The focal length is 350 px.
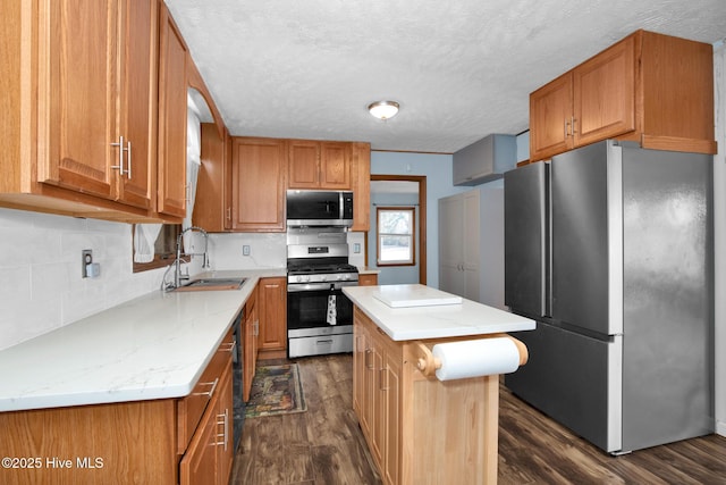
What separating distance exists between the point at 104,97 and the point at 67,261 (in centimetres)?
77

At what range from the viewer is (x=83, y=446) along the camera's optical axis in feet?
2.78

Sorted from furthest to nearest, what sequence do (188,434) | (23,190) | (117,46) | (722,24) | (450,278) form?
1. (450,278)
2. (722,24)
3. (117,46)
4. (188,434)
5. (23,190)

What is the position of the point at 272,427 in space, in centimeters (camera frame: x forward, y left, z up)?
(233, 60, -124)

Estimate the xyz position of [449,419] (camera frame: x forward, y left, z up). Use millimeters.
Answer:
(1519, -379, -774)

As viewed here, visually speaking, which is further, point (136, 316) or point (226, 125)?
point (226, 125)

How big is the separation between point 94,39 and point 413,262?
657 centimetres

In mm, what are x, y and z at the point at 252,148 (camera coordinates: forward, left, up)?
(3906, 1244, 1059)

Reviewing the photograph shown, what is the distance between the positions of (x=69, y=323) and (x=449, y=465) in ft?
5.61

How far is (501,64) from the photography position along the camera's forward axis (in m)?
2.31

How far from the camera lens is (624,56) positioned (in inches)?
79.0

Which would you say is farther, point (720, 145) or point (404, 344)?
point (720, 145)

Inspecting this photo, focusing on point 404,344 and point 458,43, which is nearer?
point 404,344

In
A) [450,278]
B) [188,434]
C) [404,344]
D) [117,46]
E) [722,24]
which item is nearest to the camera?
[188,434]

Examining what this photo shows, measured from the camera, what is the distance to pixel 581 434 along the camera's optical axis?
2.11 metres

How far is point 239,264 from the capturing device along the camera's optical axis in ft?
13.6

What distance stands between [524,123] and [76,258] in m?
3.74

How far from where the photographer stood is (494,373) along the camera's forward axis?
1354mm

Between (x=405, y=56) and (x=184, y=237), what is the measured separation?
7.82 feet

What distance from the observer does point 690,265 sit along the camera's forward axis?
6.73ft

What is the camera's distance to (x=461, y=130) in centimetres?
372

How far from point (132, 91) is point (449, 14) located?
1525mm

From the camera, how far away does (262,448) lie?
2102 mm
